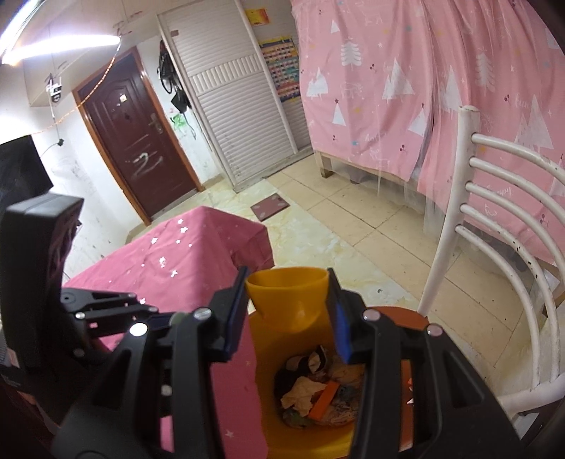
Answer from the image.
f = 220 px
Distance from the surface at (x=307, y=401) to the surface at (x=422, y=123)? Just about 44.2 inches.
What distance separates the surface at (x=307, y=401) from the camera? Its depth is about 11.8 inches.
Depth to the surface at (x=195, y=181), please. It's roughly 94.4 inches from the lens.
How much distance separates the camera from the surface at (x=245, y=59)? I'd say 58.9 inches.
Do you think the surface at (x=422, y=123) or the surface at (x=331, y=66) is closer to the camera? Looks like the surface at (x=422, y=123).
Taking depth into account, what's the distance between the surface at (x=299, y=334) and the surface at (x=245, y=59)? Just about 80.6 inches.
the depth at the surface at (x=299, y=334)? Approximately 13.7 inches.
Estimate the camera's range to the surface at (x=331, y=187). Maybe 65.3 inches.
